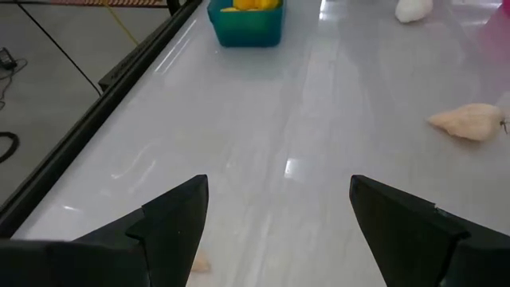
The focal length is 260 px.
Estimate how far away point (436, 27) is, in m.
0.444
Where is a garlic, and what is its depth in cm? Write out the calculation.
Pixel: (472, 123)
Edge pixels: (466, 105), (466, 137)
Size in the image = 137 − 105 = 32 px
True size ≈ 3.5 cm
Distance from the camera = focal length × true size / size in the image = 260 × 3.5 / 32 = 28.4 cm
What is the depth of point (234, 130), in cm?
34.6
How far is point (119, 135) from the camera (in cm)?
36.3
